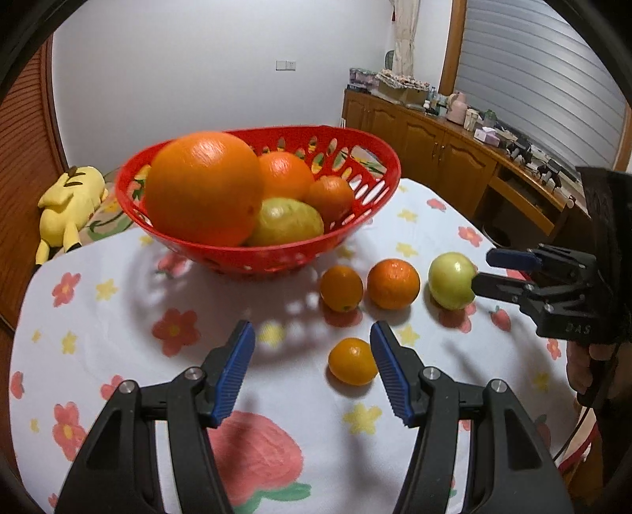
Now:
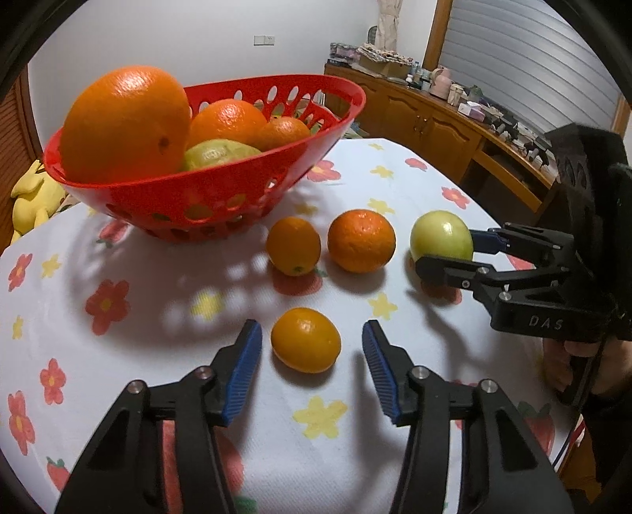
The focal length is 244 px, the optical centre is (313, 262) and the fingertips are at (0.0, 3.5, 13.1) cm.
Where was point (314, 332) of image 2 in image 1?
[362, 355]
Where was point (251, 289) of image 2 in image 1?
[306, 322]
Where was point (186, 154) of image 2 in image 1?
[256, 211]
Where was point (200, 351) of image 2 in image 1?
[268, 371]
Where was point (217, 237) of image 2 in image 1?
[275, 277]
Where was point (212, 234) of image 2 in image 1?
[273, 276]
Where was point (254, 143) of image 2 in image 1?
[308, 200]
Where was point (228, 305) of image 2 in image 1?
[289, 334]
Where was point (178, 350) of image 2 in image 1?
[249, 370]
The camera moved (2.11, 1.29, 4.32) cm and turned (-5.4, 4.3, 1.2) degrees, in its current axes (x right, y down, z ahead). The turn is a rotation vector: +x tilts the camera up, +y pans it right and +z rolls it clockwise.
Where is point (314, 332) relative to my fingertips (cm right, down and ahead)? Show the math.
Match in image 1: (362, 355)
Lens distortion: too large to triangulate
Depth ≈ 11.0 cm
Right of the camera ≈ 0.0 cm
Down from the camera ≈ 3.3 cm
From the fingertips = (right, down, depth) - fingertips = (0.0, 3.3, 11.0) - (0.0, 3.5, 13.1) = (0.0, -0.2, -2.1) cm
Between the fingers? yes
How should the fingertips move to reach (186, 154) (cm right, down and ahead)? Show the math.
Match in image 1: (256, 211)
Lens distortion: too large to triangulate
Depth ≈ 12.2 cm
Right of the camera ≈ -7.7 cm
Down from the camera ≈ -6.5 cm
From the fingertips = (right, down, depth) - fingertips = (-7.7, -6.5, 12.2) - (0.0, 3.5, 13.1) = (-7.7, -10.0, -0.9) cm
Between the fingers? no
